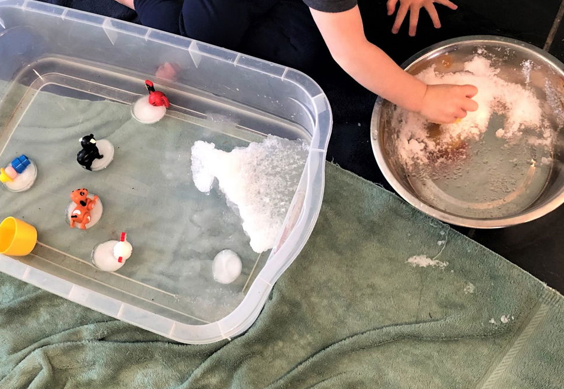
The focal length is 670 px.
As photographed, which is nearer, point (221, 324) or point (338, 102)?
point (221, 324)

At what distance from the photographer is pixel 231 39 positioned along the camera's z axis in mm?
1087

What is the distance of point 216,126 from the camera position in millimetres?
1136

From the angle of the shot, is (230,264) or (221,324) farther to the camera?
(230,264)

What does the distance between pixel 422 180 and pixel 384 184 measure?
0.23ft

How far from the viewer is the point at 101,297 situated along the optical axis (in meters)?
0.90

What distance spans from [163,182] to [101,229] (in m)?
0.13

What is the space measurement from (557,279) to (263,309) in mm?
433

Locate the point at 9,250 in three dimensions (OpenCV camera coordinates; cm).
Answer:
(-43, 9, 102)

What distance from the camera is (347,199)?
3.50ft

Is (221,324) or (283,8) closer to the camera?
(221,324)

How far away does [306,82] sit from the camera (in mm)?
988

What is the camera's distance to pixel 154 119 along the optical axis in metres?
1.13

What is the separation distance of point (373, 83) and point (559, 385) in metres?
0.48

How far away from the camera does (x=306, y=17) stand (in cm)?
110

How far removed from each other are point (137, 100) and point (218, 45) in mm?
177

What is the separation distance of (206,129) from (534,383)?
0.63 meters

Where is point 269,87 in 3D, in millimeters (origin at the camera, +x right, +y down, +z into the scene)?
(-21, -168, 1046)

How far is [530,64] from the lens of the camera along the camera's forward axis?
1.04 m

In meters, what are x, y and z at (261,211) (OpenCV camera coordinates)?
(-0.03, 0.03, 1.07)

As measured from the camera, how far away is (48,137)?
1.14 m
